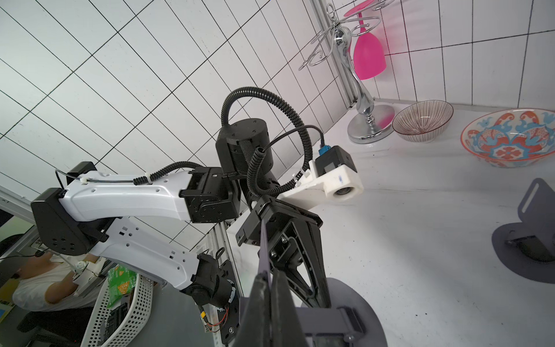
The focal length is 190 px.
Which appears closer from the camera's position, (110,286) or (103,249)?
(103,249)

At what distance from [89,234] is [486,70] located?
834 mm

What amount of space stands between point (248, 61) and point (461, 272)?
70.3cm

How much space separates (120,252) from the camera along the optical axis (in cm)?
34.6

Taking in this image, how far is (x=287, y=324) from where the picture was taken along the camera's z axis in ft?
0.209

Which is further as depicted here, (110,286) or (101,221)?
(110,286)

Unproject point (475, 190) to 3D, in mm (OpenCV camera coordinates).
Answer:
(386, 30, 364)

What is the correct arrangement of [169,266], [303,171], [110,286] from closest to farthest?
[303,171], [169,266], [110,286]

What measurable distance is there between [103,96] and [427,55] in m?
0.870

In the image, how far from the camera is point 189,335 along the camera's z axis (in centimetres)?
52.6

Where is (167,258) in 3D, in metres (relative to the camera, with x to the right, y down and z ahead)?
(-0.207, 0.162, 0.395)

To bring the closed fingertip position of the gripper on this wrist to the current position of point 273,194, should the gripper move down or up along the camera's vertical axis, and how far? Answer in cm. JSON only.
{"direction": "up", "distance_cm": 2.7}

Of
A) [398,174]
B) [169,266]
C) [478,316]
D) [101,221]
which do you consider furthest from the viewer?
[398,174]

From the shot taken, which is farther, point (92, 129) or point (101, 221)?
point (92, 129)

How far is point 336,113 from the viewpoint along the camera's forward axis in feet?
2.791

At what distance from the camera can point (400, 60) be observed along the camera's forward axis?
0.579 metres

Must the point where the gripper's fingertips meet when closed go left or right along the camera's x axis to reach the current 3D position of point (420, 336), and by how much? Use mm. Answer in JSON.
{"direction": "right", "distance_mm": 224}

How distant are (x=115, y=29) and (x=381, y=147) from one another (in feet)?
2.505

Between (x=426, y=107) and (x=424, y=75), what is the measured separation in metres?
0.118

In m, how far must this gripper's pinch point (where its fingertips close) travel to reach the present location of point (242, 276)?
0.515

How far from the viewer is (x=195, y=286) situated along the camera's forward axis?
1.434ft

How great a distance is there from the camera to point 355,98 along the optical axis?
0.818 m

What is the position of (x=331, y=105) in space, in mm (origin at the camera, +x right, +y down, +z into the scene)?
(265, -270, 830)

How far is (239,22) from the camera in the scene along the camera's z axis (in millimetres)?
599

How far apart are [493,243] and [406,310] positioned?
16.8cm

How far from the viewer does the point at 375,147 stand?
56.8 centimetres

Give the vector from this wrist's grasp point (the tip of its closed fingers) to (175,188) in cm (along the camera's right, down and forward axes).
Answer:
(-13.7, -3.1, 18.6)
